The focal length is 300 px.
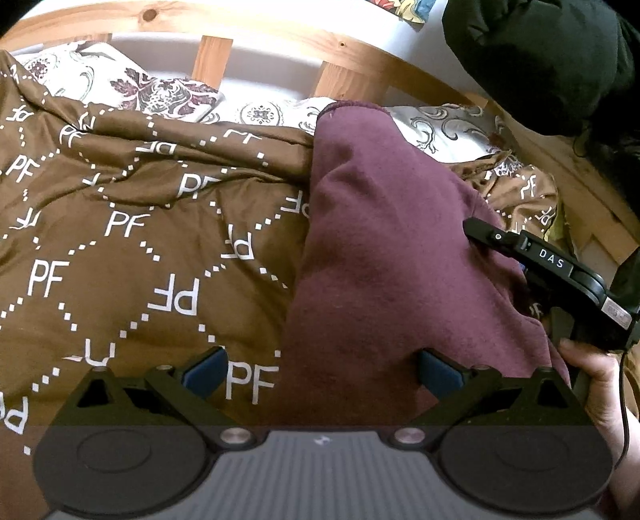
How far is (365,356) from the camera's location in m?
0.14

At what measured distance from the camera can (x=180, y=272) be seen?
0.18 meters

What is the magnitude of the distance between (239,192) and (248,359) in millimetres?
131

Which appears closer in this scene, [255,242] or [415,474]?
[415,474]

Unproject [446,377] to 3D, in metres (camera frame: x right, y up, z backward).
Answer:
(0.050, -0.041, -0.110)

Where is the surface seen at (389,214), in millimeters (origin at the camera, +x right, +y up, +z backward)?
(38, 36, -167)

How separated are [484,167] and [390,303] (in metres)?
0.26

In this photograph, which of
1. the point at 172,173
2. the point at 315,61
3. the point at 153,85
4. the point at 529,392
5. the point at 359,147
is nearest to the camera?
the point at 529,392

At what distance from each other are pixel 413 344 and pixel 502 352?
0.07 meters

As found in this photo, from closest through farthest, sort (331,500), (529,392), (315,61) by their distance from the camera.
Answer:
1. (331,500)
2. (529,392)
3. (315,61)

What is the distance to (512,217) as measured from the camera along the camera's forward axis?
0.959 feet

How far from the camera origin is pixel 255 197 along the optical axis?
23.1cm

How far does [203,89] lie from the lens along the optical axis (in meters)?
0.31

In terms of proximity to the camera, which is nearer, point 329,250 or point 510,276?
point 329,250

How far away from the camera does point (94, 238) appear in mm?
166

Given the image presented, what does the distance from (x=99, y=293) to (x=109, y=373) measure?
105 mm

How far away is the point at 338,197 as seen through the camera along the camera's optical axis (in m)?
0.17

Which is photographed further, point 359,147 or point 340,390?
point 359,147

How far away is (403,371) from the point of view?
14.1 cm

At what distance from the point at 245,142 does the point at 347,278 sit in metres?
0.15

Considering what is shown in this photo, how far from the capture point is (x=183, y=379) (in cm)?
9.4

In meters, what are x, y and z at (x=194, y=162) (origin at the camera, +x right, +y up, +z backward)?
(-0.105, 0.095, -0.214)

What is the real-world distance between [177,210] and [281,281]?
101 mm
